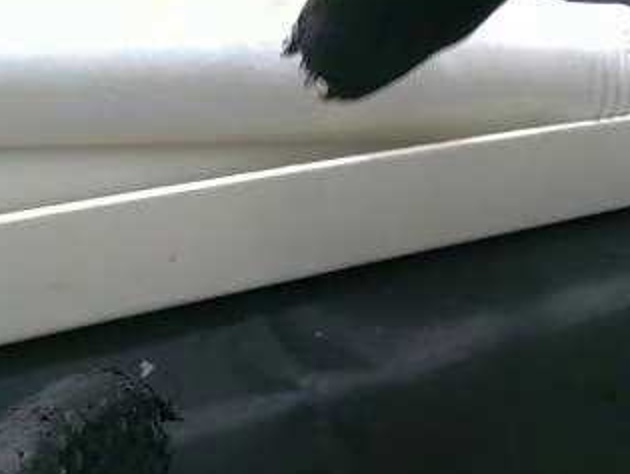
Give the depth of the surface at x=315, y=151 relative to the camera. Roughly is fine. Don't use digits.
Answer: Twenty-one centimetres.
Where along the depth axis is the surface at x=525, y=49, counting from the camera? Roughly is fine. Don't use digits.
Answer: Twenty-two centimetres.
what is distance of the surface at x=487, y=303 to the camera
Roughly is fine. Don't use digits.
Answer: Twenty-one centimetres.
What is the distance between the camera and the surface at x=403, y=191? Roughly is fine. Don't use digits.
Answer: Twenty-one centimetres.
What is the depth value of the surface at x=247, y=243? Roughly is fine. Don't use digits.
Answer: Twenty centimetres.
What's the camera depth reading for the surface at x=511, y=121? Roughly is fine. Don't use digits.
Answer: Twenty-two centimetres.
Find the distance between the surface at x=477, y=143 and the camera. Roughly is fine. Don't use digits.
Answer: Twenty-one centimetres.
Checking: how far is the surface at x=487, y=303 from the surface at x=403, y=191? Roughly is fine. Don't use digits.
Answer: Four centimetres.
